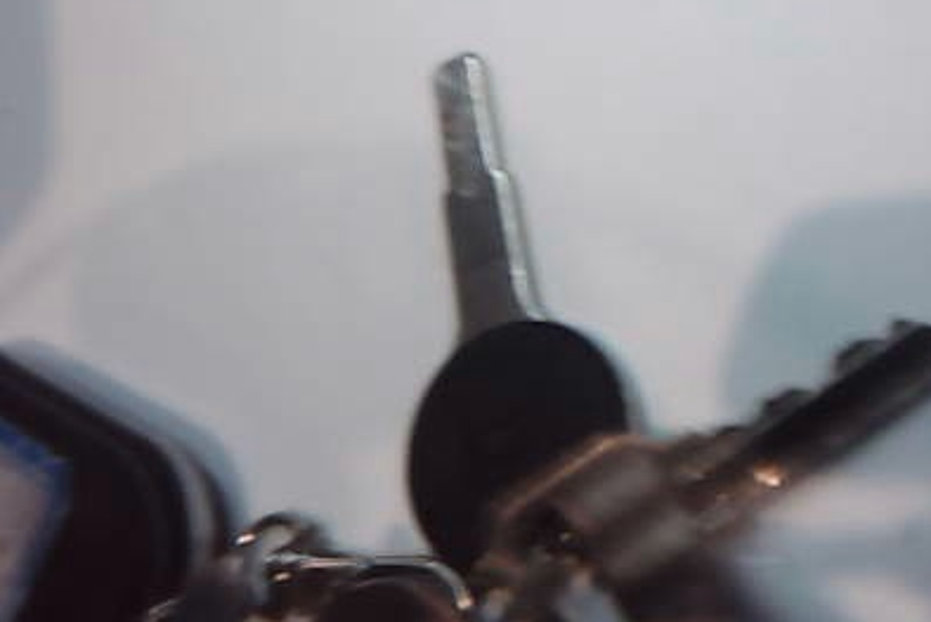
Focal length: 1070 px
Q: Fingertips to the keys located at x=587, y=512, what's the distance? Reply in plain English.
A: About 0.6 inches straight-line.
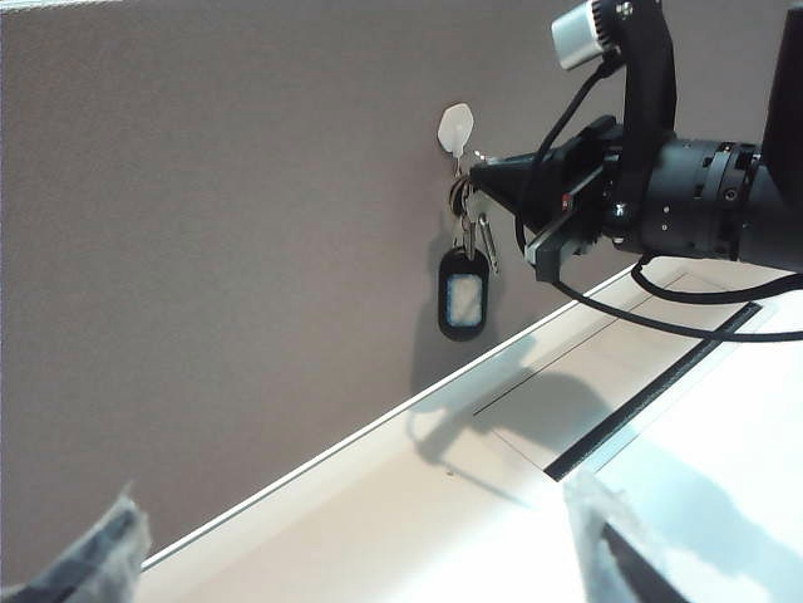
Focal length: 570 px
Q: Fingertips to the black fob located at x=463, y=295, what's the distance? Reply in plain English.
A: About 13.9 inches straight-line.
